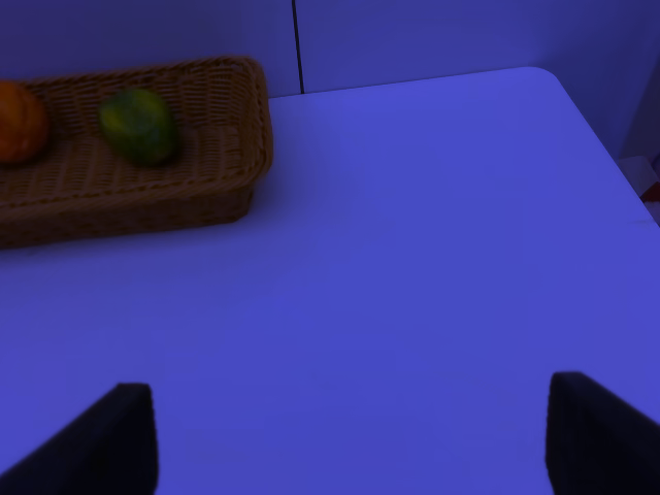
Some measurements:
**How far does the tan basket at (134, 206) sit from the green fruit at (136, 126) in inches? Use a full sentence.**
The Euclidean distance from the green fruit at (136, 126) to the tan basket at (134, 206) measures 4.1 inches.

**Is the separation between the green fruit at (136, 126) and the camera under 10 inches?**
no

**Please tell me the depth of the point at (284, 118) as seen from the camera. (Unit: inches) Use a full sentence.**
The point at (284, 118) appears at a camera distance of 25.5 inches.

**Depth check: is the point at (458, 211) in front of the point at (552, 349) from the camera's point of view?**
no

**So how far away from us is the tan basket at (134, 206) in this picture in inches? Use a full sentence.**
The distance from the camera to the tan basket at (134, 206) comes out to 18.9 inches.

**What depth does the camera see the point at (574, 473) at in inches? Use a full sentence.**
From the lens, the point at (574, 473) is about 4.2 inches away.

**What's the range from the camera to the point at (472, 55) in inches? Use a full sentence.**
Relative to the camera, the point at (472, 55) sits at a depth of 25.7 inches.

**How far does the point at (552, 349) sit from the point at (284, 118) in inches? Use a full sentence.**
In the real scene, the point at (284, 118) and the point at (552, 349) are separated by 14.2 inches, point to point.

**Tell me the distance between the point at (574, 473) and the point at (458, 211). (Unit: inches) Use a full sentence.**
The vector from the point at (574, 473) to the point at (458, 211) has a length of 17.1 inches.

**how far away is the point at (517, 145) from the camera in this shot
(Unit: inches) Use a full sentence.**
Looking through the camera, the point at (517, 145) is about 23.0 inches away.

